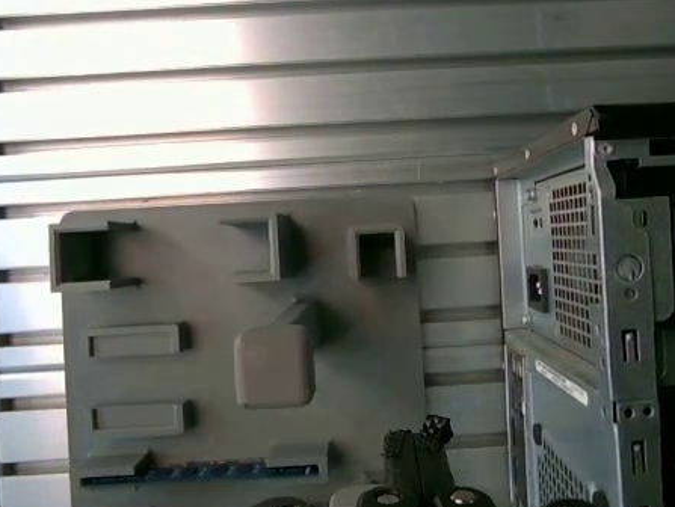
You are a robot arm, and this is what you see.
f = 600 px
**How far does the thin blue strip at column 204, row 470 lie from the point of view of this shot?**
The depth is 14.3 inches.

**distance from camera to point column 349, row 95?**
Roughly 14.6 inches.

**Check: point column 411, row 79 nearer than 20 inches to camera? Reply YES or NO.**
YES

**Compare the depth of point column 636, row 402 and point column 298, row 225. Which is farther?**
Point column 298, row 225, by depth.

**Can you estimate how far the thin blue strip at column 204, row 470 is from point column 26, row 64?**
Estimated: 10.8 inches.

